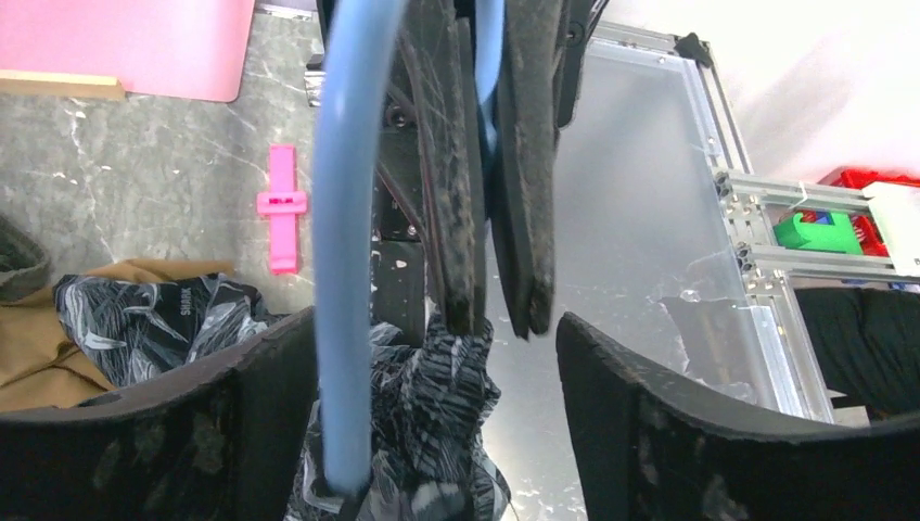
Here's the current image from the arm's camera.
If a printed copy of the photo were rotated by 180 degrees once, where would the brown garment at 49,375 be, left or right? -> Right.
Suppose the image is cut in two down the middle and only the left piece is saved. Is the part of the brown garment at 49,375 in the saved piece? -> Yes.
